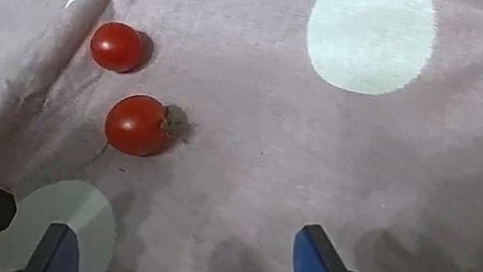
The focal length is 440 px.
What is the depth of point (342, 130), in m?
0.20
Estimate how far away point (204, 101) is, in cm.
23.1
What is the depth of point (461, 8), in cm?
18.4
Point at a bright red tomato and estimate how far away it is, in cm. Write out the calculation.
Pixel: (118, 47)
Edge pixels: (90, 47), (145, 47)
Size in pixels = 145 − 90 = 55 px
True size ≈ 3.2 cm
Distance = focal length × true size / size in pixels = 440 × 3.2 / 55 = 25.6 cm
